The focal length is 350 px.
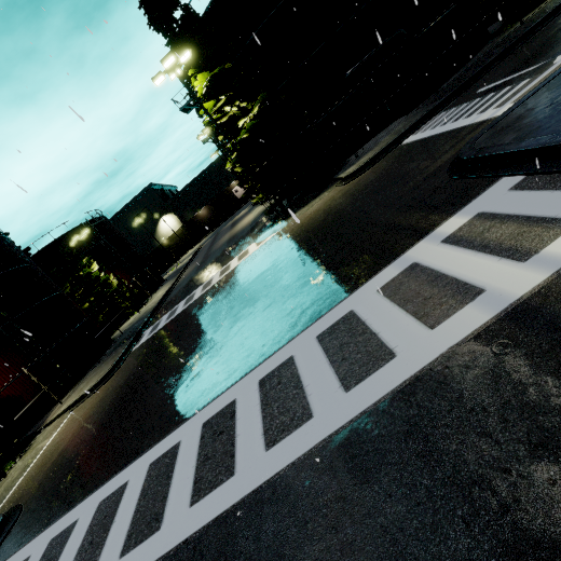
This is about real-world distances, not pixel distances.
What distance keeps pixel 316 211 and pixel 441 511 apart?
1399 cm

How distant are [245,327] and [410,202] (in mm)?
5433

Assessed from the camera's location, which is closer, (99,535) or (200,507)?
(200,507)

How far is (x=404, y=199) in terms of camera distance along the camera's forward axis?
950cm

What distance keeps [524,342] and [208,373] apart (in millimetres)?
6787

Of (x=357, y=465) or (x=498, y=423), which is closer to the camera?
(x=498, y=423)

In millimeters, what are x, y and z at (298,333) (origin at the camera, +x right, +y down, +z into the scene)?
(339, 1088, 7155)

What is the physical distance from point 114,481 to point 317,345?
533 centimetres

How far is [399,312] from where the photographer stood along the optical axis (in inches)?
215

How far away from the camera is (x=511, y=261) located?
4.76 metres

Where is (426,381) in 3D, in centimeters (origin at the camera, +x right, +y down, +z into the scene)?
(164, 114, 407)

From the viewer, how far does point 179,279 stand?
3543cm

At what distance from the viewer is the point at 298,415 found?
5.04 meters

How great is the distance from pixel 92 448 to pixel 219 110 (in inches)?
726

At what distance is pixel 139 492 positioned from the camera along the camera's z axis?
6.20 meters

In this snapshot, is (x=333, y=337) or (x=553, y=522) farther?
(x=333, y=337)

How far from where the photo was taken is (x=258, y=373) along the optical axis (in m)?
6.89

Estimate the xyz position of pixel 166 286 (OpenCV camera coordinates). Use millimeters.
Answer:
(-13578, 669, 39990)

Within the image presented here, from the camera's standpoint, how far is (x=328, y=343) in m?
6.08

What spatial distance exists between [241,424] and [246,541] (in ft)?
6.67

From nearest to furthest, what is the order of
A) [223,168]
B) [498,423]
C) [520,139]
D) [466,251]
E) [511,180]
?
[498,423], [466,251], [511,180], [520,139], [223,168]

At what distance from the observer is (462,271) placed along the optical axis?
5282mm

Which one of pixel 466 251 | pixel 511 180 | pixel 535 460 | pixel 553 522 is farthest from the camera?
pixel 511 180
